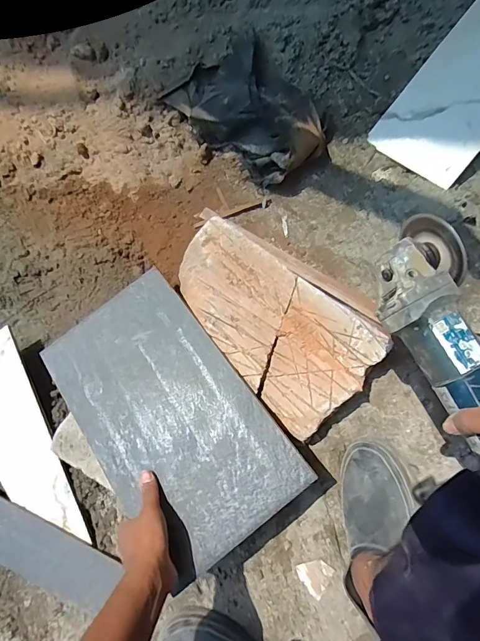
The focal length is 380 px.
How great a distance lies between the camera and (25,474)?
62.0 cm

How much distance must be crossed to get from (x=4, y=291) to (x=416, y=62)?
2.872ft

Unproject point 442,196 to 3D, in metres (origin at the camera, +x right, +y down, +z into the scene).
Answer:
(0.330, -0.201, 0.620)

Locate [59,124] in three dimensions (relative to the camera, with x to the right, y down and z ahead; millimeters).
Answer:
(-362, -393, 762)

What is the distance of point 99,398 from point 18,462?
7.96 inches

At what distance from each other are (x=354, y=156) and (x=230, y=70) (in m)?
0.273

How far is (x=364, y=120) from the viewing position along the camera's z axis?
27.05 inches

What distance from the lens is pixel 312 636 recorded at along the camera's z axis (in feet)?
1.793

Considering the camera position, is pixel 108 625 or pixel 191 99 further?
pixel 191 99

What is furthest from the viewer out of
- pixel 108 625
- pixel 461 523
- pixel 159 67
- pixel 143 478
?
pixel 159 67

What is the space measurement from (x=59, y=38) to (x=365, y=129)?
0.646 m

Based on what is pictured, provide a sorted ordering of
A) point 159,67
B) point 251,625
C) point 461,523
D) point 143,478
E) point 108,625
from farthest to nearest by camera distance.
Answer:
point 159,67 > point 251,625 > point 143,478 > point 108,625 > point 461,523

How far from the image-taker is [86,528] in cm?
60.4

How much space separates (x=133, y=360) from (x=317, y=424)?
0.289 meters

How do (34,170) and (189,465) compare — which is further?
(34,170)

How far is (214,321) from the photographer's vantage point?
1.909ft

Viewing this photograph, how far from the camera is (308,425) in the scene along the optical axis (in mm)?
550

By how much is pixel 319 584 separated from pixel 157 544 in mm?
275

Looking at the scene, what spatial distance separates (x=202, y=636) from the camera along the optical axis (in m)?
0.526

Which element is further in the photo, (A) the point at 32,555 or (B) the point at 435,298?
(A) the point at 32,555

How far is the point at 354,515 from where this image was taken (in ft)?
1.749

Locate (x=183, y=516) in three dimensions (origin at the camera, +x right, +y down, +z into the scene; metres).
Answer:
(-0.074, 0.253, 0.492)

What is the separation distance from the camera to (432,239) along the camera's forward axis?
16.54 inches
